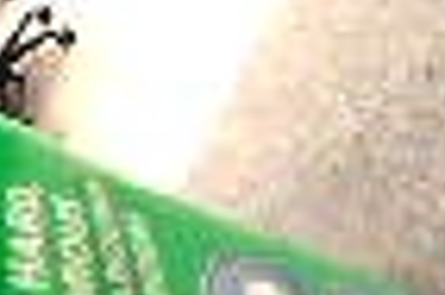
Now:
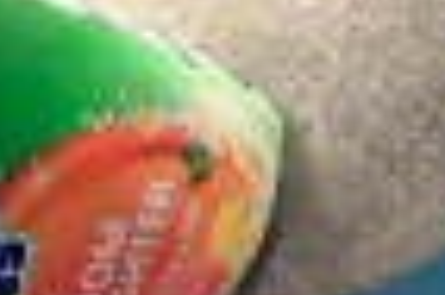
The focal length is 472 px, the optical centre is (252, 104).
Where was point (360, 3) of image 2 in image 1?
out of view
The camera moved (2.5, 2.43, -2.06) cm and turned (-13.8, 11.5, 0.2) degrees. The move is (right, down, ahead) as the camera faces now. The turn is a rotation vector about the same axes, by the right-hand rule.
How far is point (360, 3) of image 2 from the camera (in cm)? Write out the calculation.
Match in image 1: out of view, so can't triangulate
Depth ≈ 14.5 cm
